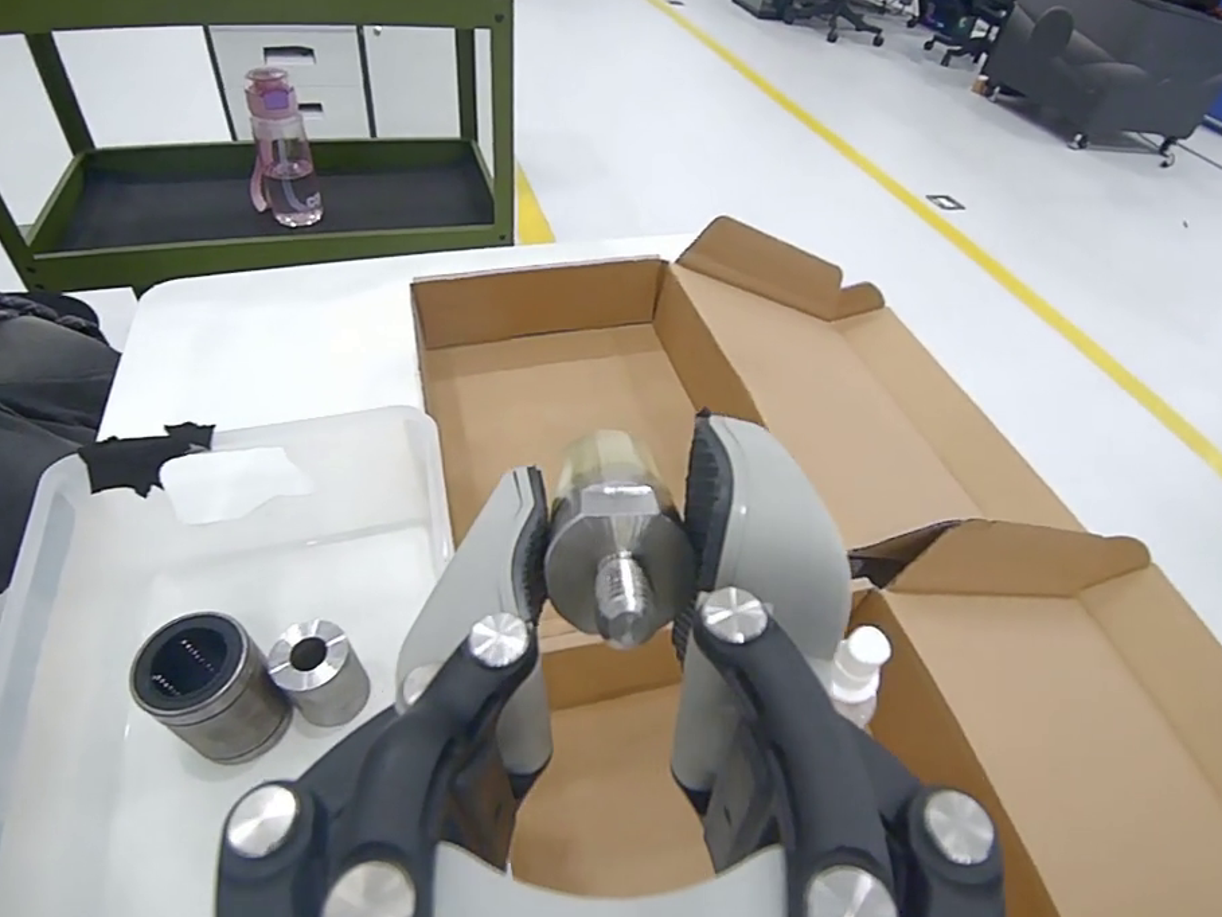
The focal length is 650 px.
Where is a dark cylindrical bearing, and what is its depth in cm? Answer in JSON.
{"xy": [215, 702], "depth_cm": 28.6}
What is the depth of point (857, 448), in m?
0.467
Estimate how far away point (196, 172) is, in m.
1.061
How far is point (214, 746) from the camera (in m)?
0.310
